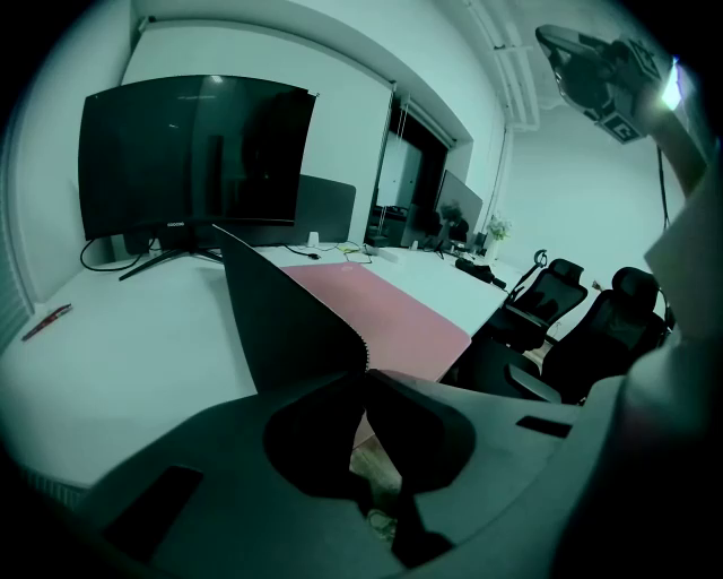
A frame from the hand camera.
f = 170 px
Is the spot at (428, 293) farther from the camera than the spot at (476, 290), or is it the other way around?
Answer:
The spot at (476, 290).
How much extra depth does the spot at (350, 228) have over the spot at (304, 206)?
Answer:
Approximately 44.0 centimeters.
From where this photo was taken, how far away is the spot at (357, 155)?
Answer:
Approximately 80.4 centimeters.
